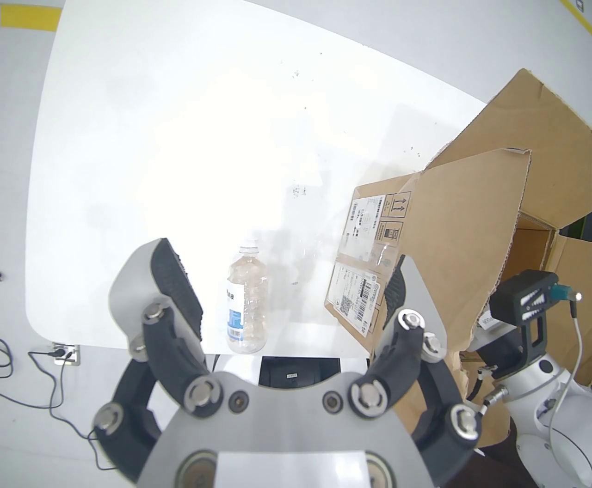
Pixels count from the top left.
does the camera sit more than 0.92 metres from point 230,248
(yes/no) no
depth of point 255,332 Roughly 35.0 centimetres from the viewpoint.
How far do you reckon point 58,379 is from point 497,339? They're about 149.1 centimetres apart.
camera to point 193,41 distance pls It's about 32.1 centimetres away.
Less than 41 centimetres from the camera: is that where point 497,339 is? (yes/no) yes
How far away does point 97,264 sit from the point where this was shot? Around 33.6 centimetres.
